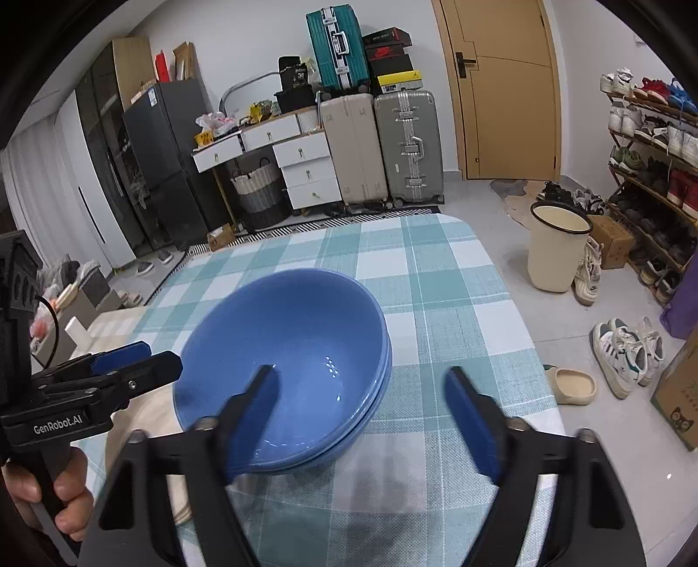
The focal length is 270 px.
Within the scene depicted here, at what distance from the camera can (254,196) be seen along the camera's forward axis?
1834 mm

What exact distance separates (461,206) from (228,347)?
179.9cm

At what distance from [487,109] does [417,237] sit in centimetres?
205.1

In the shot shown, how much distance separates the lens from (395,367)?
0.286 m

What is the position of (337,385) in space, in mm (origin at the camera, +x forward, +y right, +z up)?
(221, -21, -73)

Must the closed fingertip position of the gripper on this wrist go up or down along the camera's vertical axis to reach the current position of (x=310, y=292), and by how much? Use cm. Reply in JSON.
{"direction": "up", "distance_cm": 4.4}

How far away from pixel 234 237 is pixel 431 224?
6.421 feet

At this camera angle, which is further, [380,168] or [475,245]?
[380,168]

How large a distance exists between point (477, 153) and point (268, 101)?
1740mm

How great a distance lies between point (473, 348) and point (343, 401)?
0.533 feet

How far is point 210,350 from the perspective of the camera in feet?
0.702

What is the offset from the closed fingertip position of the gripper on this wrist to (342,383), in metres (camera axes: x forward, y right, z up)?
(0.090, -0.017, -0.034)

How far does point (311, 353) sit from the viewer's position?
24.7 cm

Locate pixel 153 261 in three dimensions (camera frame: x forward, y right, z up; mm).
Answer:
(2236, -2263, 417)

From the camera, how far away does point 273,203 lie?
193.3 cm

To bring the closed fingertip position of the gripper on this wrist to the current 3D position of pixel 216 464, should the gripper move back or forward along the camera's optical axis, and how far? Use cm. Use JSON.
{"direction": "back", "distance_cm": 7.1}

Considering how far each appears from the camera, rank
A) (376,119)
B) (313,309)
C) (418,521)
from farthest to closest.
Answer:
(376,119), (313,309), (418,521)

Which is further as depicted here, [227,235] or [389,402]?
[227,235]

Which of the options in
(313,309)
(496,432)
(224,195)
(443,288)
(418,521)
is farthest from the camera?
(224,195)

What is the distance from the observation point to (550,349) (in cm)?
76.7

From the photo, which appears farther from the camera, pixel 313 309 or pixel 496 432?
pixel 313 309

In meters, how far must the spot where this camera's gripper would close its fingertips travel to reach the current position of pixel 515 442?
0.081

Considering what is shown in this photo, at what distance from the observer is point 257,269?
1.687 ft

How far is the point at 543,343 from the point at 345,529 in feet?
3.009

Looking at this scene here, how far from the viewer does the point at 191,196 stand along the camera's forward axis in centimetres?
175.1

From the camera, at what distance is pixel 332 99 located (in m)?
1.372

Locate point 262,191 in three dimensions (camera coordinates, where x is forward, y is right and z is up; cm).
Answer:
(183.3, -76.4, 83.4)
